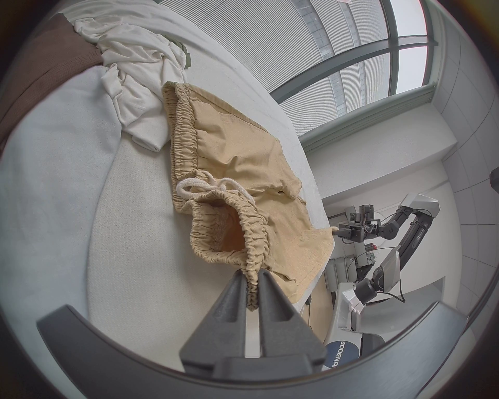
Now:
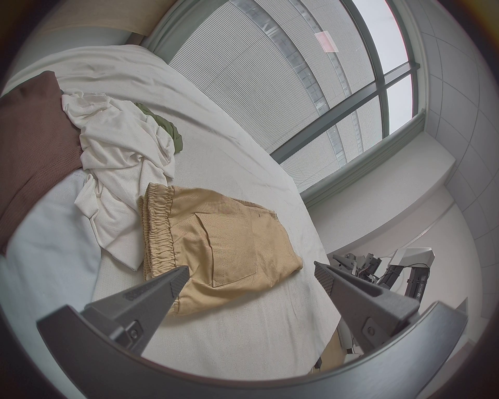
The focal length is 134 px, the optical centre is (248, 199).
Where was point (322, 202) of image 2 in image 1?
[317, 149]
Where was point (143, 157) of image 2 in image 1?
[164, 56]
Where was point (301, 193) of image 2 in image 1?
[298, 136]
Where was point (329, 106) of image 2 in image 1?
[335, 53]
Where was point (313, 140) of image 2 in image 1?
[314, 83]
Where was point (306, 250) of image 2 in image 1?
[304, 183]
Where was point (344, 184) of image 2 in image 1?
[342, 134]
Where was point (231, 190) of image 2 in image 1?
[238, 110]
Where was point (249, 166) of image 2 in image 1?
[251, 95]
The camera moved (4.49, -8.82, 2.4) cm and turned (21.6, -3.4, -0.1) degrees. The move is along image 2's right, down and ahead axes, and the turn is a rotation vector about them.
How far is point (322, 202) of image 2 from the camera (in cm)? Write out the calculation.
In image 1: (317, 149)
Lens distortion: too large to triangulate
Estimated depth ≈ 193.2 cm
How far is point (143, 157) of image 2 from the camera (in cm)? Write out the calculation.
In image 1: (164, 56)
Lens distortion: too large to triangulate
Estimated depth ≈ 16.5 cm
